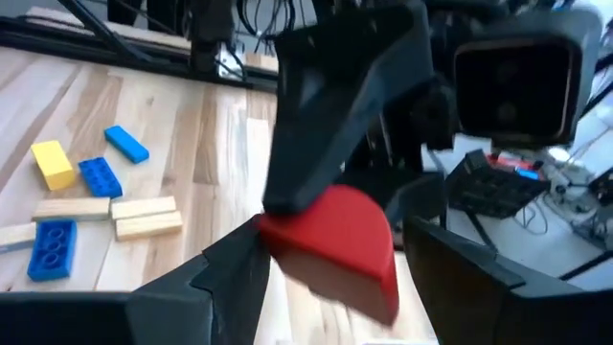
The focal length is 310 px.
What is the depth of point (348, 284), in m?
0.078
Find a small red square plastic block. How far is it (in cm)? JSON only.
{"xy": [329, 242], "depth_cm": 7.6}
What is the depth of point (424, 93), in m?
0.142
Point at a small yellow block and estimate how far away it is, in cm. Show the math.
Position in the image: (50, 156)
Endpoints: (42, 141), (65, 187)
Size in pixels = sqrt((65 - 42)^2 + (187 - 141)^2) = 51 px
Real size ≈ 7.1 cm
Depth = focal length * real size / size in pixels = 310 * 7.1 / 51 = 43.2 cm
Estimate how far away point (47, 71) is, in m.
0.546
